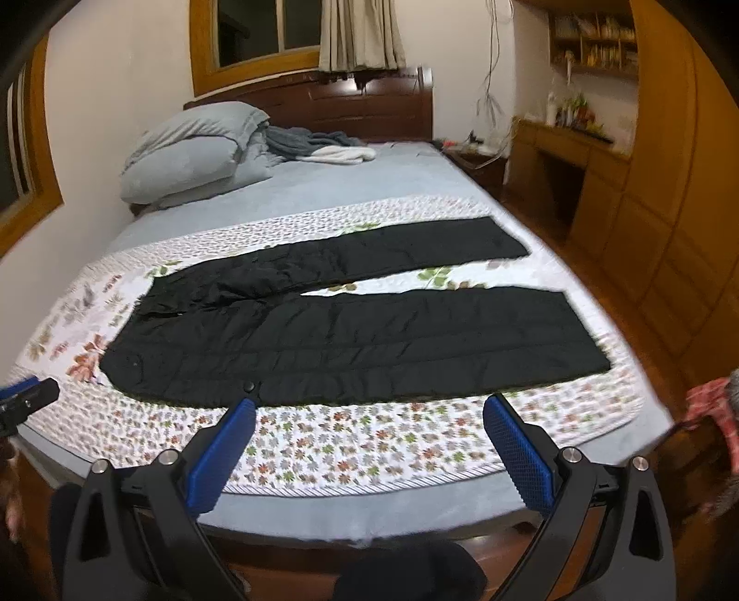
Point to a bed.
(351, 513)

